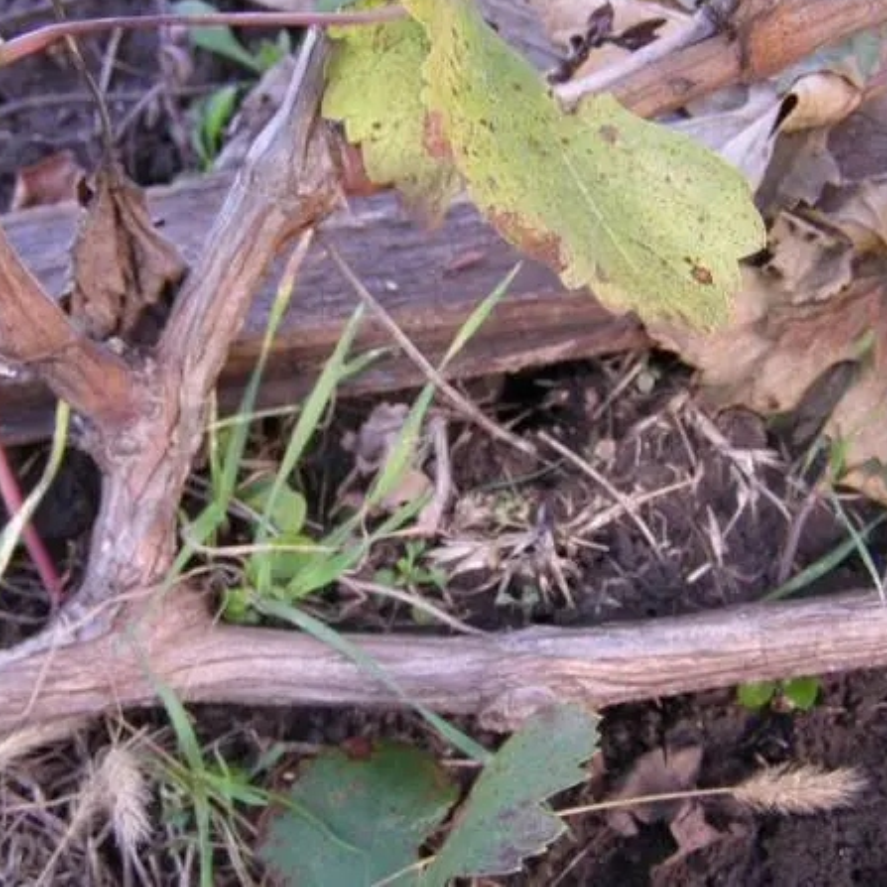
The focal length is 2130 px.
the fallen leaf at column 118, row 258 measured width ... 29mm.
the fallen leaf at column 118, row 258 distance from lens ... 557mm.
